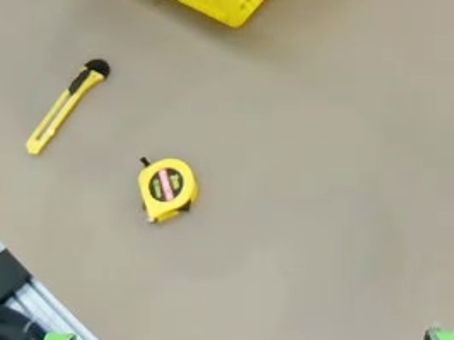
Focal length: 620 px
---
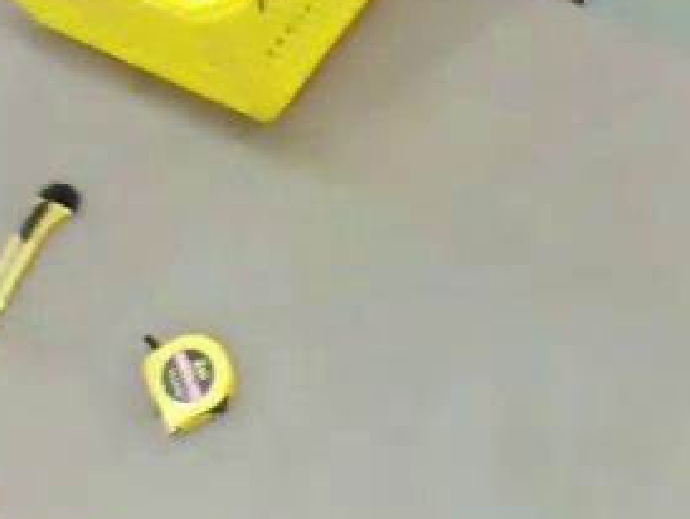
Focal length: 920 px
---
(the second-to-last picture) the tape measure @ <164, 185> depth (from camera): 0.646 m
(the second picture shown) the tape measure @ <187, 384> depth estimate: 0.618 m
